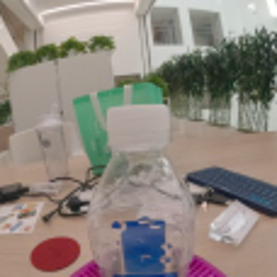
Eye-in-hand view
Input: what depth is the point at [198, 88] at
[m] Leave out the unit.
Output: 4.0
Input: what depth is the point at [8, 107] at
[m] Leave out the unit.
Output: 2.9
Input: what depth is the point at [98, 57] at
[m] Leave out the unit.
Output: 2.9
Input: what depth is the point at [239, 100] at
[m] Leave out the unit.
Output: 3.0
Input: what depth is the point at [198, 95] at
[m] Leave out the unit.
Output: 4.0
